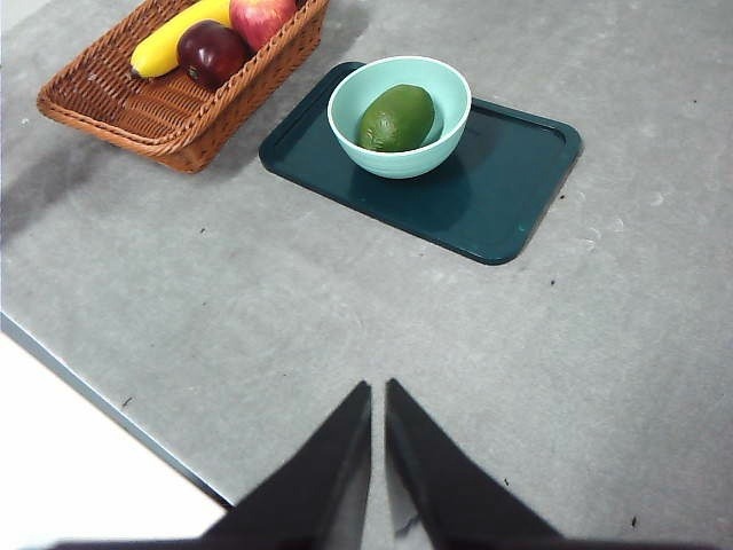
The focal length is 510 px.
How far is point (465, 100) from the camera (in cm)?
41.3
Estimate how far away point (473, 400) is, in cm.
35.2
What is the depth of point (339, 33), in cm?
59.1
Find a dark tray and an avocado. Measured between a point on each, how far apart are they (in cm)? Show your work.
Dark tray: at (504, 183), depth: about 44.4 cm
Avocado: at (395, 118), depth: about 42.3 cm
Gap across the image: about 10.7 cm
Depth gap = 44.4 - 42.3 = 2.1 cm
Distance = sqrt(gap across the image^2 + depth gap^2) = sqrt(10.7^2 + 2.1^2) = 10.9 cm
